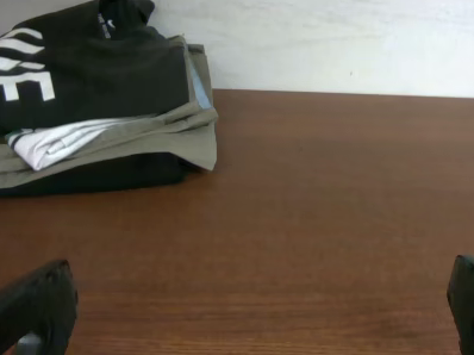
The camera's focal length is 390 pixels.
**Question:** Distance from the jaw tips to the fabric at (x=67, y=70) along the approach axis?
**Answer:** 33.8 cm forward.

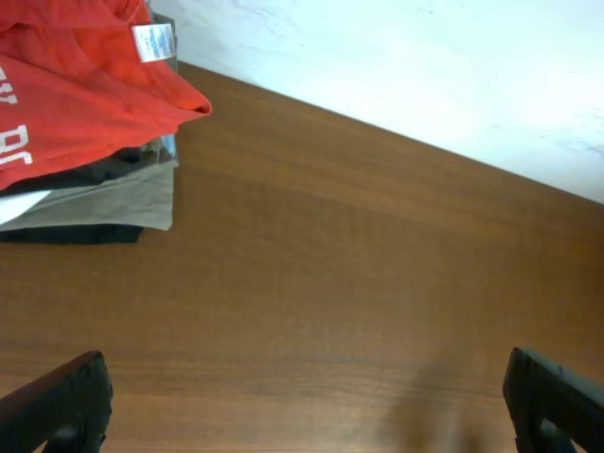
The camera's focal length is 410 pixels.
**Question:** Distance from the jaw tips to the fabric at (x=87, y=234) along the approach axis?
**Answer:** 32.0 cm forward.

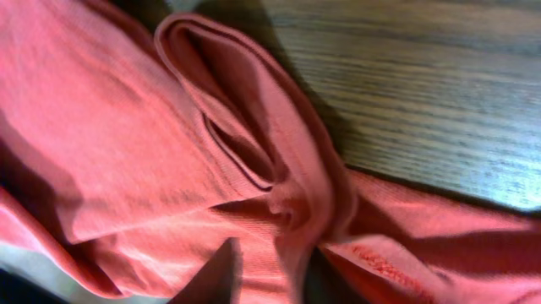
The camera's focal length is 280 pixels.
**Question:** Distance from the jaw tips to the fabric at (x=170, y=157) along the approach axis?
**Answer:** 1.9 cm forward.

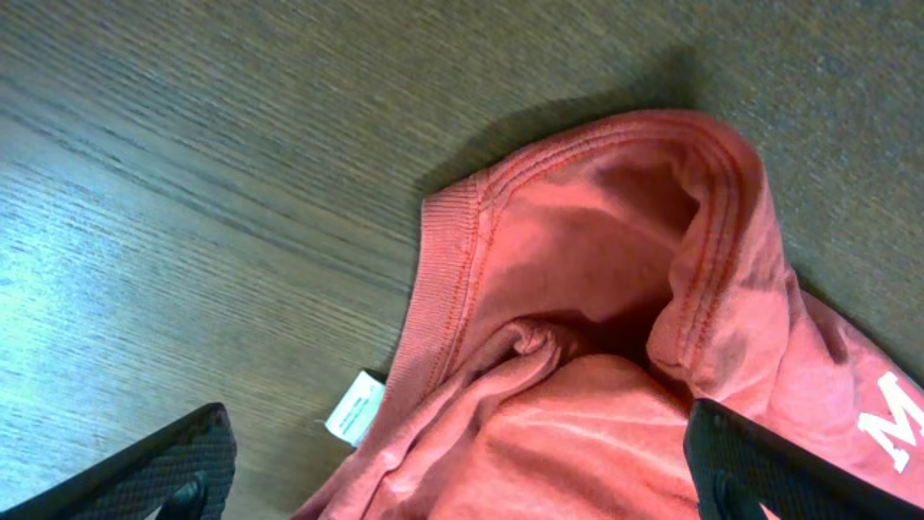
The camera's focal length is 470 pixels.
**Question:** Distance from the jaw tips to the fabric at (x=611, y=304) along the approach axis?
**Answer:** 6.6 cm forward.

